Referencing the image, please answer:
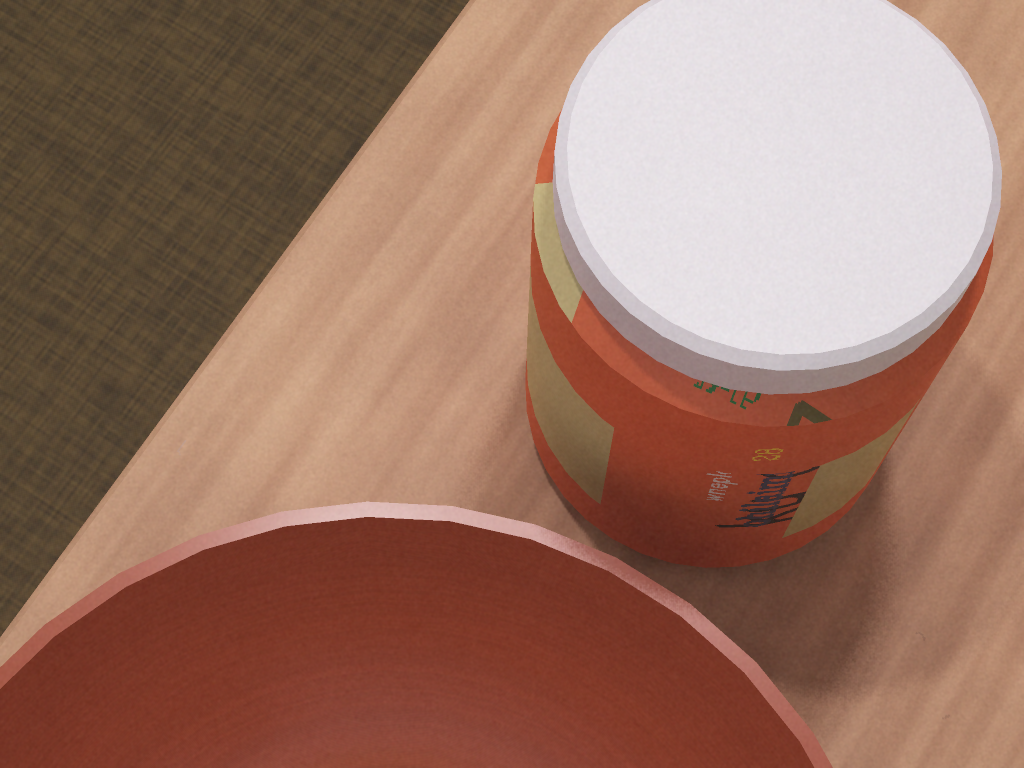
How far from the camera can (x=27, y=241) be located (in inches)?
43.01

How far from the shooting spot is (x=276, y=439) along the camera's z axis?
416mm

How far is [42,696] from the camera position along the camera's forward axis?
34.9 cm

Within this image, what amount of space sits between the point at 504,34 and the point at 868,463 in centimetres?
15.3

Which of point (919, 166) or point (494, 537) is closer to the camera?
point (919, 166)

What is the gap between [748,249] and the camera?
0.303 meters

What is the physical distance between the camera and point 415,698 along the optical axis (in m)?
0.380

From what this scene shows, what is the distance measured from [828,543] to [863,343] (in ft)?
0.390

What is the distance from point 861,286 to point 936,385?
0.419ft

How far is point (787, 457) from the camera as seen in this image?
330mm

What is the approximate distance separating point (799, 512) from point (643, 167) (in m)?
0.093

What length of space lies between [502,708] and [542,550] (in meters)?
0.044

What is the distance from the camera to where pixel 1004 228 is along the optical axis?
43.6 cm

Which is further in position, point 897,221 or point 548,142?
point 548,142

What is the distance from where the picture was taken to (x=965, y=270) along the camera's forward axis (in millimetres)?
303

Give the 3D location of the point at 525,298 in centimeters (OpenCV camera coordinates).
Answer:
(0.3, -2.0, 42.8)

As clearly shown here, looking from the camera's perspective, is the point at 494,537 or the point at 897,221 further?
the point at 494,537

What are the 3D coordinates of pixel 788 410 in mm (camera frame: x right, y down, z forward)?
(46, 4, 313)

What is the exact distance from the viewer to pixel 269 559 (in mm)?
357

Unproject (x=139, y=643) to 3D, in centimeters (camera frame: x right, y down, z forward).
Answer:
(-7.1, 5.0, 35.8)

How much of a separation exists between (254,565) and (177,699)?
3.4cm
